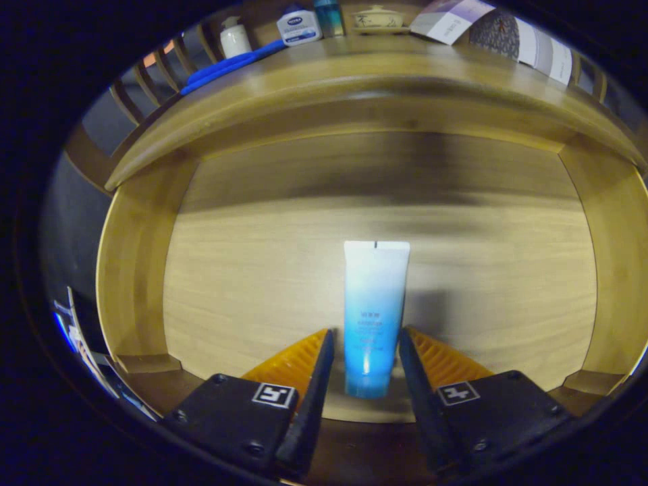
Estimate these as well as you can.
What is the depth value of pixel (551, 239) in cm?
Approximately 11.0 cm.
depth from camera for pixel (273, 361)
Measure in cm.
Approximately 10.5 cm.
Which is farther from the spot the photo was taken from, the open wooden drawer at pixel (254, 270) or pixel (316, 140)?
Pixel (316, 140).
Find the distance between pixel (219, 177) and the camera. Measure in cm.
Approximately 22.8 cm.
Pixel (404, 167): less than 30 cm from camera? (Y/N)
Y.
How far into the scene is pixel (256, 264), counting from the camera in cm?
Approximately 17.9 cm.
